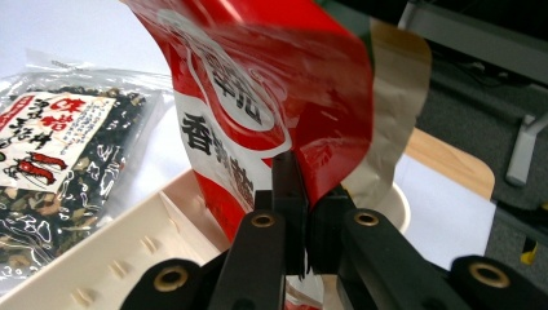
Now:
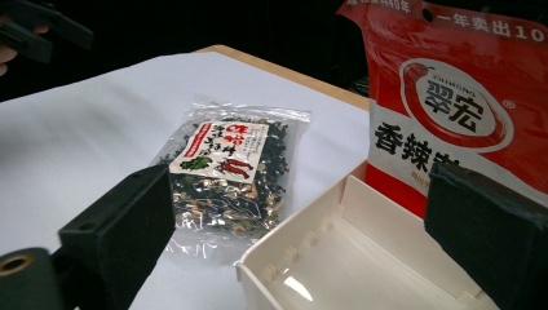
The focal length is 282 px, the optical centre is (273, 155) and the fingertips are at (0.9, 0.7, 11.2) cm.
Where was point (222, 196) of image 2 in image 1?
[5, 215]
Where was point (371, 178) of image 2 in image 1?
[203, 186]
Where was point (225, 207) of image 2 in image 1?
[4, 231]
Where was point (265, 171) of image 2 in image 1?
[86, 169]
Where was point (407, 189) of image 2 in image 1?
[231, 201]
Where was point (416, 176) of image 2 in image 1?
[233, 186]
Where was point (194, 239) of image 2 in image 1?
out of view
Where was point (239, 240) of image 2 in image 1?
[15, 282]
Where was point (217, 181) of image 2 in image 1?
[2, 191]
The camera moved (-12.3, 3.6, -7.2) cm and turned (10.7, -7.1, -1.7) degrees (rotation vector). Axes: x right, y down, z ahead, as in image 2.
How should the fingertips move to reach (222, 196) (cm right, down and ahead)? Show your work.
In image 1: (5, 215)
Lens distortion: small
Without the rotation = (5, 215) rotated by (-10.7, 7.1, 1.7) degrees = (51, 256)
Parallax in x = 51 − 222 = -171 px
Pixels from centre = 51 − 273 = -222 px
Depth = (focal length × move right − pixels from centre × move ahead) / parallax = (282 × (-12.3) − (-222) × (-7.2)) / (-171) = (-3468.6 − 1598.4) / (-171) = -5067 / (-171) = 29.6 cm
Right of the camera = (x − centre x) × depth / focal length = (222 − 273) × 29.6 / 282 = -5.4 cm
Down from the camera = (y − centre y) × depth / focal length = (196 − 155) × 29.6 / 282 = 4.3 cm
Offset = (right, down, depth) − fingertips = (-5.4, 4.3, 29.6) − (0.9, 0.7, 11.2) = (-6.3, 3.6, 18.4) cm
Between the fingers? no
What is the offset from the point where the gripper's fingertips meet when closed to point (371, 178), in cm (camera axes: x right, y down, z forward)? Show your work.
In image 1: (203, 186)
Lens distortion: small
Without the rotation = (203, 186) rotated by (-10.7, 7.1, 1.7) degrees = (236, 238)
Parallax in x = 236 − 371 = -135 px
Pixels from centre = 236 − 273 = -37 px
Depth = (focal length × move right − pixels from centre × move ahead) / parallax = (282 × (-12.3) − (-37) × (-7.2)) / (-135) = (-3468.6 − 266.4) / (-135) = -3735 / (-135) = 27.7 cm
Right of the camera ≈ 9.7 cm
Down from the camera ≈ 2.4 cm
Offset = (right, down, depth) − fingertips = (9.7, 2.4, 27.7) − (0.9, 0.7, 11.2) = (8.8, 1.7, 16.5) cm
Between the fingers? no
